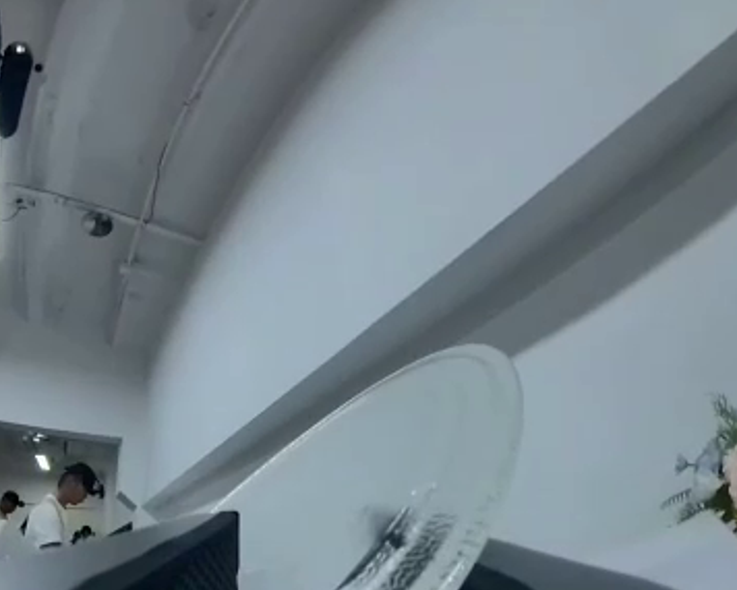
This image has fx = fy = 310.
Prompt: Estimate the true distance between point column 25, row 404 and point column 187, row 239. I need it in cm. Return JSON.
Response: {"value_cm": 202}

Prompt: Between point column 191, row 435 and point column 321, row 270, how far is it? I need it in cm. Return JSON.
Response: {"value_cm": 111}

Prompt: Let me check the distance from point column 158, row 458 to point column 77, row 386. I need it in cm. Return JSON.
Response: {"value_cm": 131}

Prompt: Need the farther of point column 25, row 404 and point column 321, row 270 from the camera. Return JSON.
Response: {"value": "point column 25, row 404"}

